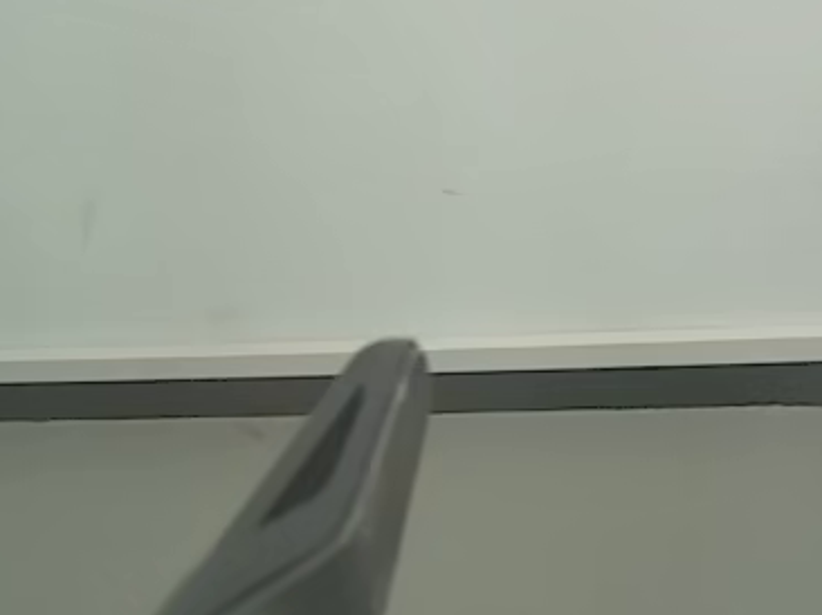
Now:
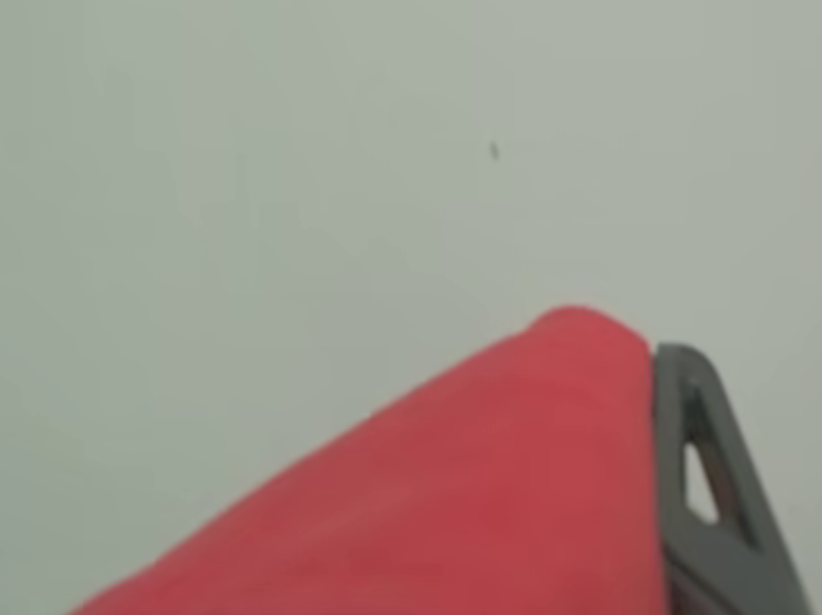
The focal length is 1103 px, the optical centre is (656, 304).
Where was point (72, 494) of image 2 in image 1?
out of view
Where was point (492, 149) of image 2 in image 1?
out of view
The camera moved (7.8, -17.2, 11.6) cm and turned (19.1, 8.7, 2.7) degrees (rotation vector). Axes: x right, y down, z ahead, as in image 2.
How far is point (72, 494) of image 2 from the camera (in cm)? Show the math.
Match in image 1: out of view, so can't triangulate
Estimated depth ≈ 55.5 cm
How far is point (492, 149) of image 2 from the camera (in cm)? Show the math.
Match in image 1: out of view, so can't triangulate
Estimated depth ≈ 52.8 cm
